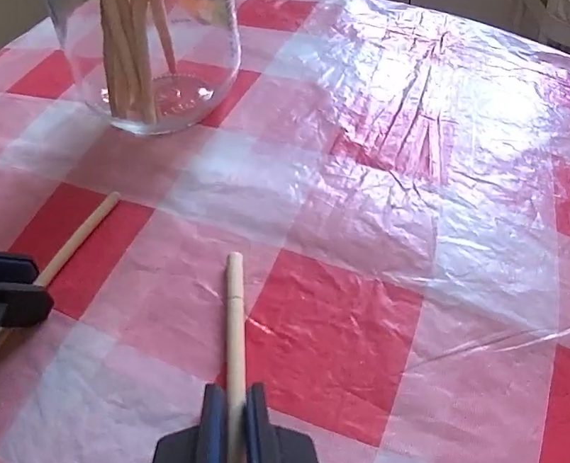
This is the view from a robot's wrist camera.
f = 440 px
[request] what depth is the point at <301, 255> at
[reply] 6.3 inches.
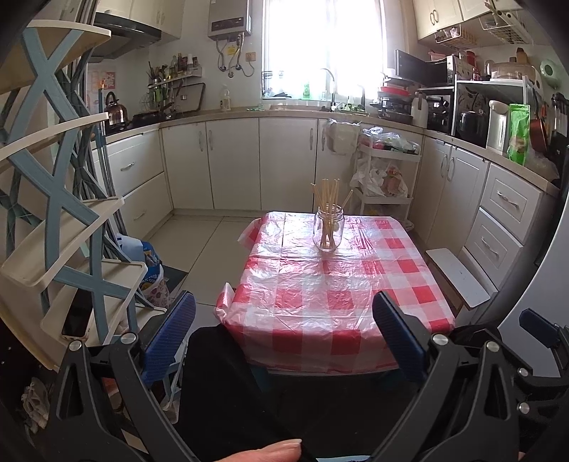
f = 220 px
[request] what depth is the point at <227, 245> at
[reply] 53.1 inches.
